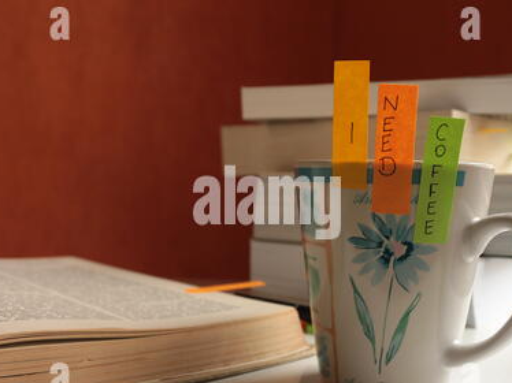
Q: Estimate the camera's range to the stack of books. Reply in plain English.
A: From the look of it, the stack of books is 57.9 cm from the camera.
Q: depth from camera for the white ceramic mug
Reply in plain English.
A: The white ceramic mug sits 39.5 cm from the camera.
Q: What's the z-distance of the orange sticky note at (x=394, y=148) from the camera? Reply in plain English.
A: The orange sticky note at (x=394, y=148) is at a depth of 39.0 cm.
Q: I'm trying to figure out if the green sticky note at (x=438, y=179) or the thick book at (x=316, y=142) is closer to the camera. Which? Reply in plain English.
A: Out of the green sticky note at (x=438, y=179) and the thick book at (x=316, y=142), closest to the camera is the green sticky note.
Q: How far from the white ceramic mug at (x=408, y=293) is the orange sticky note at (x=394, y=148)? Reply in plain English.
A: The distance from the orange sticky note at (x=394, y=148) to the white ceramic mug at (x=408, y=293) is 5.8 cm.
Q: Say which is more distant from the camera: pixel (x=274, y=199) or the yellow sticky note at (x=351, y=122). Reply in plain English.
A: Between pixel (x=274, y=199) and the yellow sticky note at (x=351, y=122), the more distant from the lens is pixel (x=274, y=199).
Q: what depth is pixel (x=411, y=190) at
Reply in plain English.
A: Pixel (x=411, y=190) sits 38.8 cm from the camera.
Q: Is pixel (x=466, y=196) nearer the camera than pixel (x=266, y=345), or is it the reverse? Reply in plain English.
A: Measured from the camera, the closer of pixel (x=466, y=196) and pixel (x=266, y=345) is pixel (x=466, y=196).
